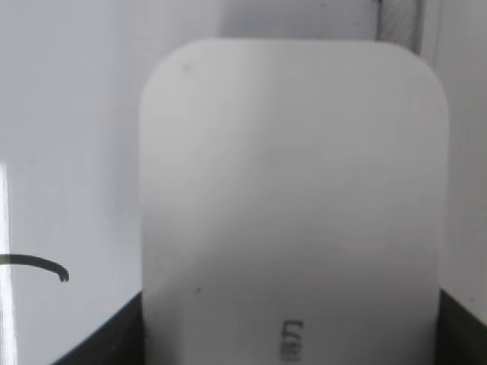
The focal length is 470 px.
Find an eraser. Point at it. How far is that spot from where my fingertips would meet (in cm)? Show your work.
Where the fingertips would meet: pixel (287, 315), depth: about 12.1 cm
Eraser: pixel (290, 194), depth: about 9.5 cm
Forward = object depth - fingertip depth = 9.5 - 12.1 = -2.6 cm
Right of the fingertips: about 0.1 cm
Down from the fingertips: about -3.0 cm
Distance = sqrt(forward^2 + right^2 + down^2) = sqrt((-2.6)^2 + 0.1^2 + (-3.0)^2) = 4.0 cm
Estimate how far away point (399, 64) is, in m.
0.094
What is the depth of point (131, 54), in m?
0.148
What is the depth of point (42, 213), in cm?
15.8
